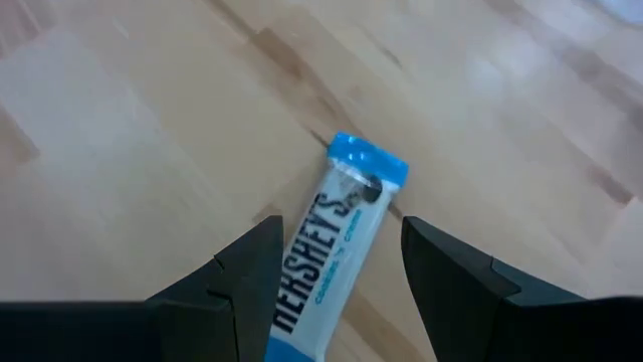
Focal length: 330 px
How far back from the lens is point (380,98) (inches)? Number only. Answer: 6
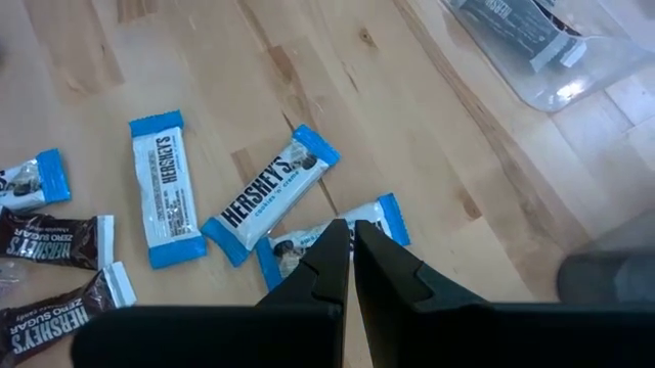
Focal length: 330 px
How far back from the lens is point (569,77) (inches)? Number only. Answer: 10
